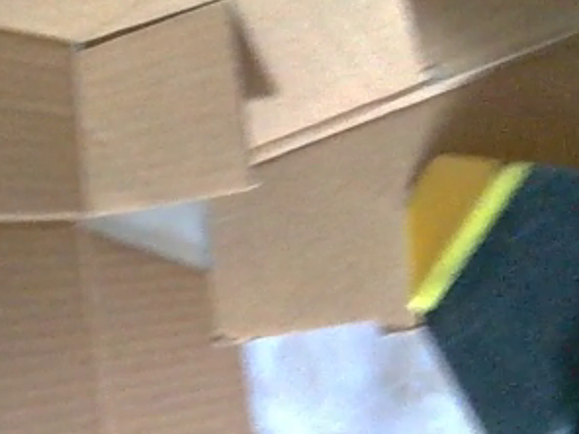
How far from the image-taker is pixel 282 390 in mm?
239

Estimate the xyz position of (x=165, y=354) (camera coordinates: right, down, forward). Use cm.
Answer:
(-3.5, 3.8, 21.0)

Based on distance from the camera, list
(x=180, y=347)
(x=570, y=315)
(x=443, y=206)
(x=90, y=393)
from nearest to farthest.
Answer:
(x=570, y=315)
(x=443, y=206)
(x=90, y=393)
(x=180, y=347)

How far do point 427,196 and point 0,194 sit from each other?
0.103 meters

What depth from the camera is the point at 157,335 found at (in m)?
0.210

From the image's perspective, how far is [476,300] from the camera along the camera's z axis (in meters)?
0.143

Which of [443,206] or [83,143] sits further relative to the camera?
[83,143]

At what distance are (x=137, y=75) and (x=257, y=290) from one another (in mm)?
69

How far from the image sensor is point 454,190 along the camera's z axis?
15.4 centimetres

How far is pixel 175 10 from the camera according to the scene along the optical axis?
197 millimetres

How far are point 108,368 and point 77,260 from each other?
0.097 feet

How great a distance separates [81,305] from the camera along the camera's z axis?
19.6cm

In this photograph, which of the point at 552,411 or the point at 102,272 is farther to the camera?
the point at 102,272

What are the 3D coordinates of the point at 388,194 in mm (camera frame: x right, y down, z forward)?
(24, -5, 194)

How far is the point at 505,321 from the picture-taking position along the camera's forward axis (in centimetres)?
13.9

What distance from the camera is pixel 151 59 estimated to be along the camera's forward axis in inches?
7.94

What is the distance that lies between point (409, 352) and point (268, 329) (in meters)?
0.078

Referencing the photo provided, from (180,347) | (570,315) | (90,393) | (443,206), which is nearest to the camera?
(570,315)

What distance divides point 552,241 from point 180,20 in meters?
0.110

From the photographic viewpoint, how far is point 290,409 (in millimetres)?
239

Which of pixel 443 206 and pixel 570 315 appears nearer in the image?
pixel 570 315

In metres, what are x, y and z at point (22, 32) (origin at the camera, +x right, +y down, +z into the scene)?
(-0.071, -0.049, 0.200)

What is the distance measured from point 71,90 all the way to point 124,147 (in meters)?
0.023
